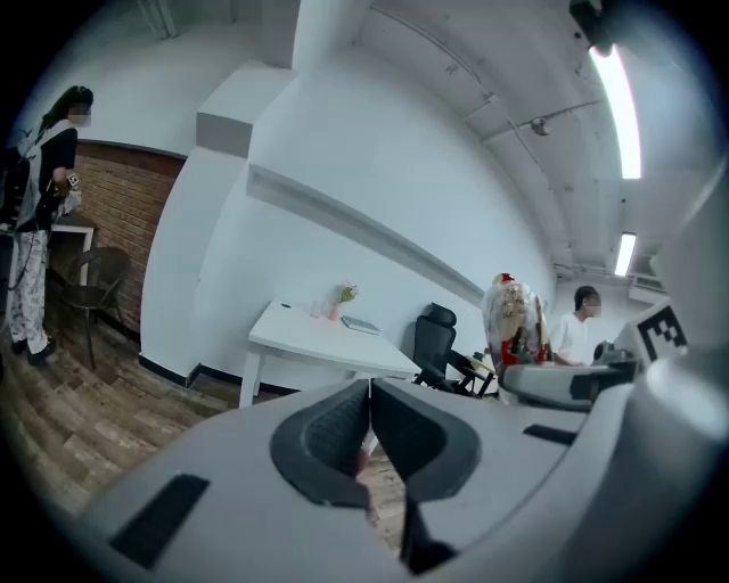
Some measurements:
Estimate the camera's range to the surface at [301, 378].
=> about 119.9 cm
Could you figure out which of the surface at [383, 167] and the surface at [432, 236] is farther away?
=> the surface at [432, 236]
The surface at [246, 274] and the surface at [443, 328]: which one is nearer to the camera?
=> the surface at [246, 274]
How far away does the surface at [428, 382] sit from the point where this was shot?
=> about 141.1 cm
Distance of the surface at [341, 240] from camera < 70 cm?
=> no
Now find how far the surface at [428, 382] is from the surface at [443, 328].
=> about 51.5 cm
